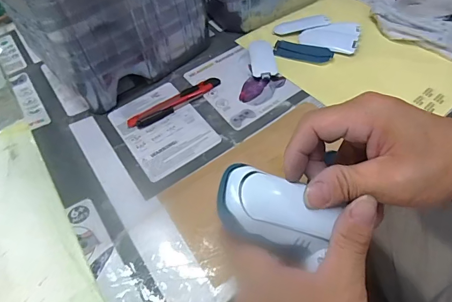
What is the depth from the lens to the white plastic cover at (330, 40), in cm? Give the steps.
Opposite edges: (299, 33), (357, 46)
True span across the line of sight ≈ 8.6 cm
Span in pixels = sqrt((357 - 299)^2 + (46 - 33)^2) = 59 px
Focal length ≈ 370 px
Depth = focal length * true span / span in pixels = 370 * 8.6 / 59 = 53.9 cm
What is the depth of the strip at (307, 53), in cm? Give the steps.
Opposite edges: (273, 48), (332, 58)
True span across the line of sight ≈ 8.5 cm
Span in pixels = sqrt((332 - 273)^2 + (58 - 48)^2) = 60 px
Depth = focal length * true span / span in pixels = 370 * 8.5 / 60 = 52.4 cm
